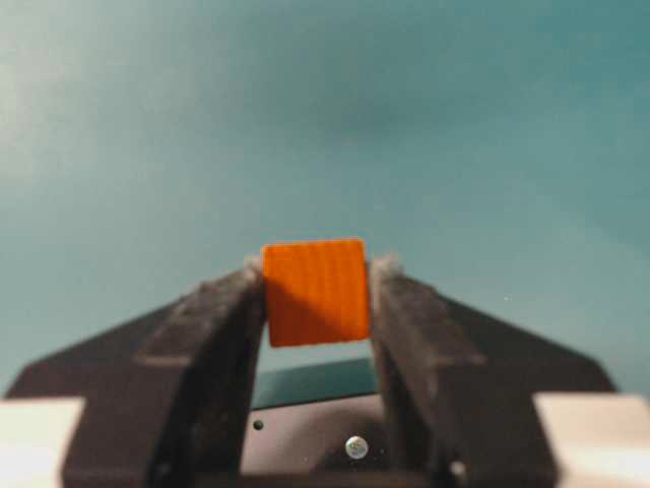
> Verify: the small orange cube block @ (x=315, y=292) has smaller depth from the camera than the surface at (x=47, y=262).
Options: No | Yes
Yes
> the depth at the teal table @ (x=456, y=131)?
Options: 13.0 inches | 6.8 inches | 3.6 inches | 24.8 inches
13.0 inches
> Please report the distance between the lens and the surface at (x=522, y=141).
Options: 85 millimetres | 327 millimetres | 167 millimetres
327 millimetres
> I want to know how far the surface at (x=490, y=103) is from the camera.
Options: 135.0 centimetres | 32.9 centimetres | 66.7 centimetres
32.9 centimetres
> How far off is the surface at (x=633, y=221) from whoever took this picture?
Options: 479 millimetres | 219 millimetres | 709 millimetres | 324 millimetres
324 millimetres
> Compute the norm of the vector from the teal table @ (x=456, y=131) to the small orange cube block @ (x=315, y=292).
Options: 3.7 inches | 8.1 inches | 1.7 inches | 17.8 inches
8.1 inches
